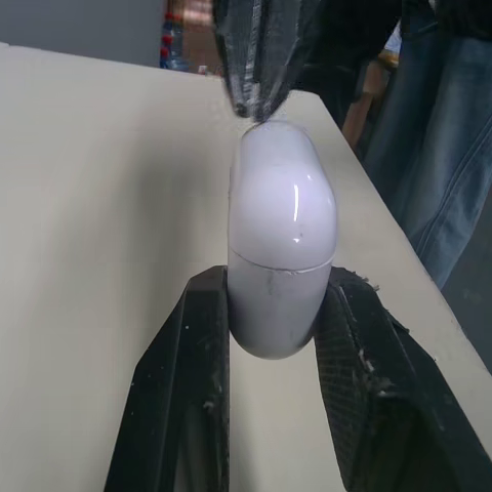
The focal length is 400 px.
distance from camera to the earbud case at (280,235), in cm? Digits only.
6.7

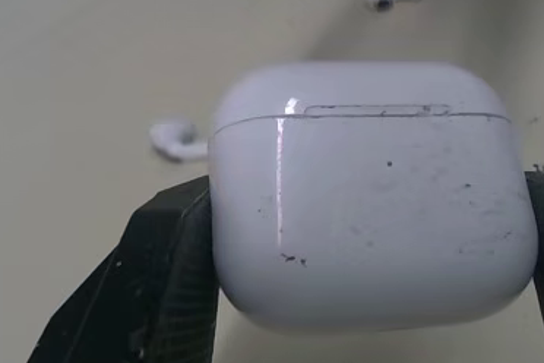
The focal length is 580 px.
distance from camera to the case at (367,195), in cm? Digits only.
8.1

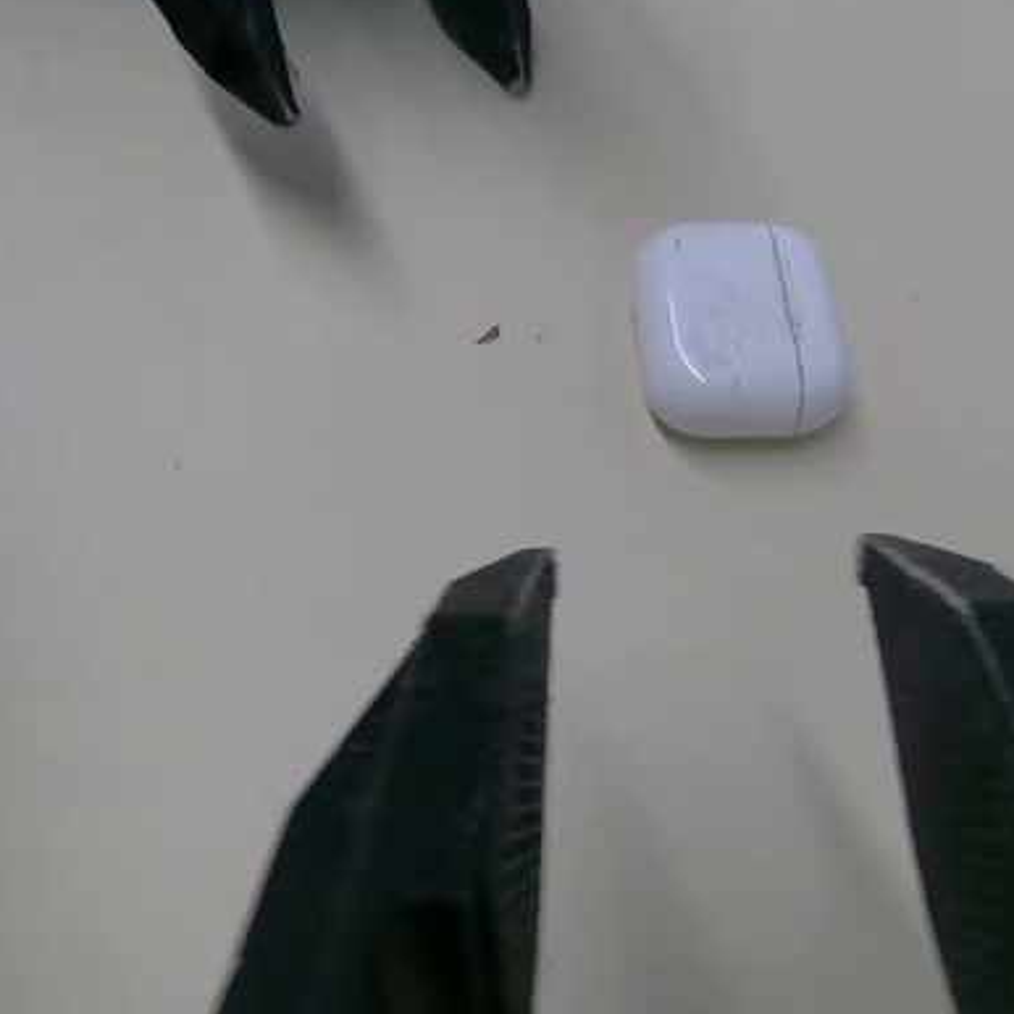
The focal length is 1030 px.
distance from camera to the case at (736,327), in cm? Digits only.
20.9

